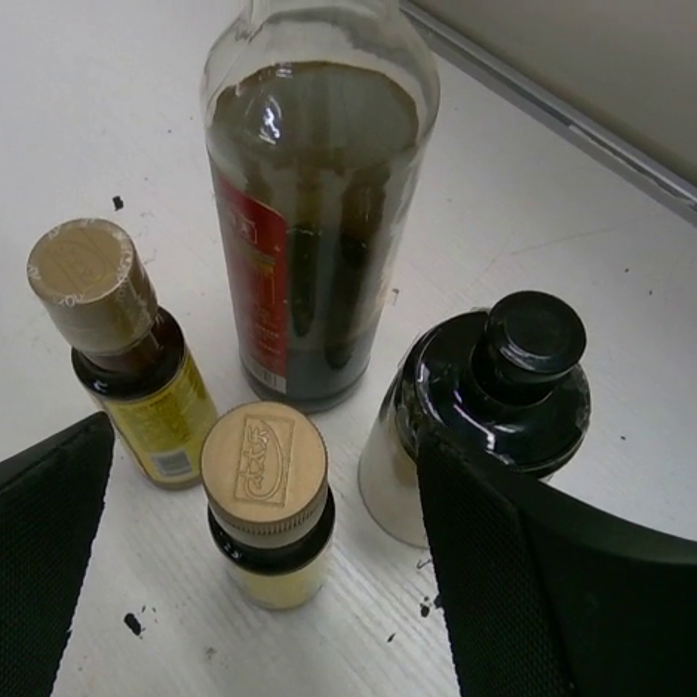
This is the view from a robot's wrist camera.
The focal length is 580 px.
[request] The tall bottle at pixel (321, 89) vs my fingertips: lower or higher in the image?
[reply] In the image, the tall bottle at pixel (321, 89) appears higher than the fingertips.
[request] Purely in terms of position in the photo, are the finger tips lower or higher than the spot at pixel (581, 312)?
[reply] In the photo, the finger tips appear lower than the spot at pixel (581, 312).
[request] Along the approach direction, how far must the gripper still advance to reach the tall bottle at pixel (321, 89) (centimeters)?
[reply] Around 5.7cm to go.
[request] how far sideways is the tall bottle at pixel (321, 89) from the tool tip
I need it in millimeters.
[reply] Probably 14mm right.
